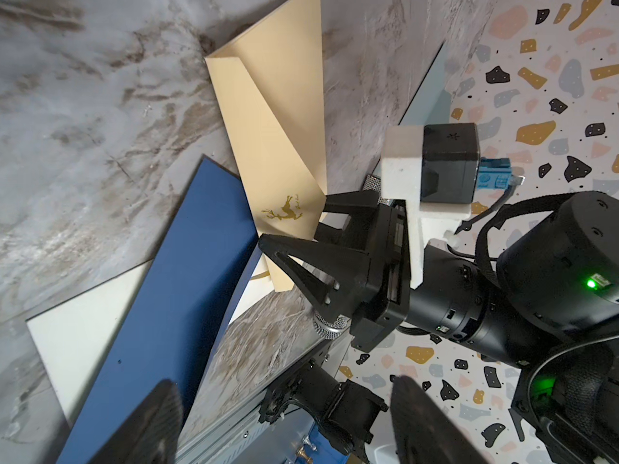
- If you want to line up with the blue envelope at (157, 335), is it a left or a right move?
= left
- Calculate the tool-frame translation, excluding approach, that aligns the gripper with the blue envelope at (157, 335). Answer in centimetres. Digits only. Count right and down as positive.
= -9.0, 8.3
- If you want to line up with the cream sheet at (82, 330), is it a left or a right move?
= left
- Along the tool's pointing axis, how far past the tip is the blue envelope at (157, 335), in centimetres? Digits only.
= 10.0
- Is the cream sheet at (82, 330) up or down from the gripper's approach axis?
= down
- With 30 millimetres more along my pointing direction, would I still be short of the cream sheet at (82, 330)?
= yes
